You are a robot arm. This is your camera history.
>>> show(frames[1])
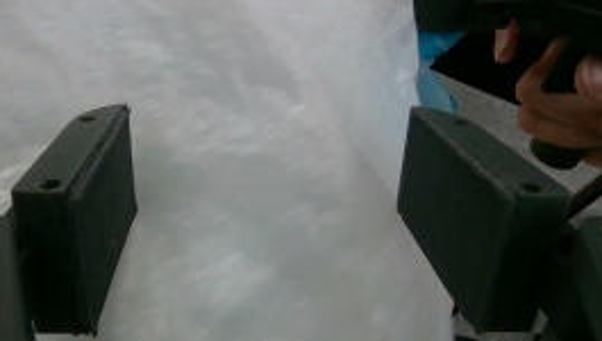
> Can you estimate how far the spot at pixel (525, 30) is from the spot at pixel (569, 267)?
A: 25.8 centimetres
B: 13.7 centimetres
B
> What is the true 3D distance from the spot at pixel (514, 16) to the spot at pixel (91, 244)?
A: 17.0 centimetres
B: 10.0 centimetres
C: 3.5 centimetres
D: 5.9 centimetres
A
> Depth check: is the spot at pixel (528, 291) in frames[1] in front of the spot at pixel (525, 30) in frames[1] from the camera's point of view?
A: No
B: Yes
B
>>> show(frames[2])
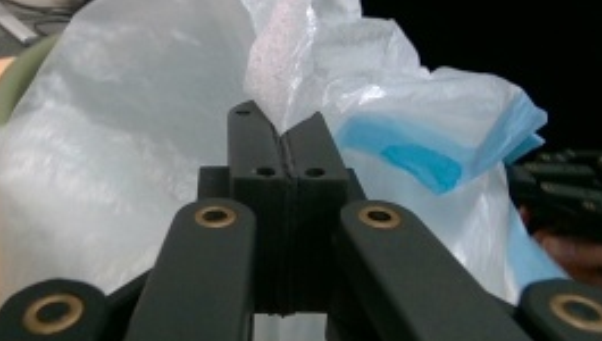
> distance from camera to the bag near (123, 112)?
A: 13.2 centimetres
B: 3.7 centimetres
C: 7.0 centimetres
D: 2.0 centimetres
A
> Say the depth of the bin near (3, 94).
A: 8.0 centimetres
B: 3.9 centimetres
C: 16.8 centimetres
C
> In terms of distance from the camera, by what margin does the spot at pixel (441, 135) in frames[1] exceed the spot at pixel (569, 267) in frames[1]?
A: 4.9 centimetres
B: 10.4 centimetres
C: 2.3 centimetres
C
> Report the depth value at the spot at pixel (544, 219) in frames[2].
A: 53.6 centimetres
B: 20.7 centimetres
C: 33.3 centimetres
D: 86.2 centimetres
C
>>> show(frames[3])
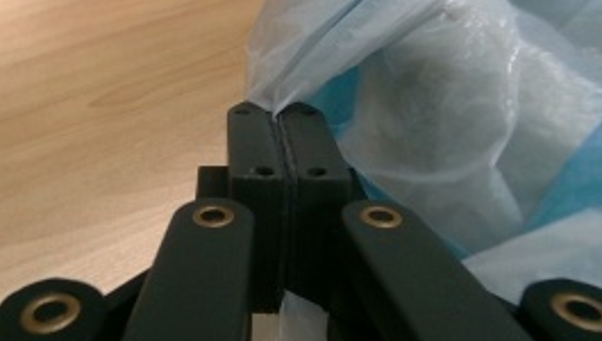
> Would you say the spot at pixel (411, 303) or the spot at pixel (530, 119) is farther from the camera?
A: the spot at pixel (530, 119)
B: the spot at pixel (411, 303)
A
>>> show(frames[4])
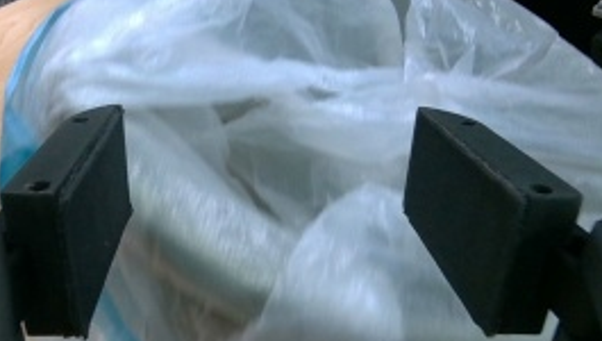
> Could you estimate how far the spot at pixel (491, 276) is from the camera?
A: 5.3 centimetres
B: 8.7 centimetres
B
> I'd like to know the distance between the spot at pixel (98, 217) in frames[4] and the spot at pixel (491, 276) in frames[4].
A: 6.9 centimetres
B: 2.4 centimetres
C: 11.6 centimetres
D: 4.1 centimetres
A
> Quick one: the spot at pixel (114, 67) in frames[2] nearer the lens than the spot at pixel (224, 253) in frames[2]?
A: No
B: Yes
A
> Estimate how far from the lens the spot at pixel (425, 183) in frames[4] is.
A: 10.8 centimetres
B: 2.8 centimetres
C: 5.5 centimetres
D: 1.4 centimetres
A
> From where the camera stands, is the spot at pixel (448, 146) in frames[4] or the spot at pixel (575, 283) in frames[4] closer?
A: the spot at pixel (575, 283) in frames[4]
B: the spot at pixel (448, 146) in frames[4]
A
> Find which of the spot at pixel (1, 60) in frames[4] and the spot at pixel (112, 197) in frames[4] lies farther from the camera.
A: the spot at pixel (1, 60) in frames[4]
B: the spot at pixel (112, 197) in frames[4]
A
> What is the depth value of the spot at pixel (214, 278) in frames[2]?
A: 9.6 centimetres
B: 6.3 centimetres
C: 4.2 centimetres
B
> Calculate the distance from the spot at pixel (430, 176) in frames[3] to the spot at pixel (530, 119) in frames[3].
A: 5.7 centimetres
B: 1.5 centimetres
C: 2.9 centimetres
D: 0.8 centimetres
C
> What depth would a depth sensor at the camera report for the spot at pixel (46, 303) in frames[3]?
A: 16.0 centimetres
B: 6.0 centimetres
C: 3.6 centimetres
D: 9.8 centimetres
B
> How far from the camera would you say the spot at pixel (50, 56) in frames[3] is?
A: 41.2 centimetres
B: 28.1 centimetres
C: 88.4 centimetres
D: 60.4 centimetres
B
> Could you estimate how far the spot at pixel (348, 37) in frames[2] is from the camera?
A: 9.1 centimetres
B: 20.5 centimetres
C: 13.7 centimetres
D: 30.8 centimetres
C
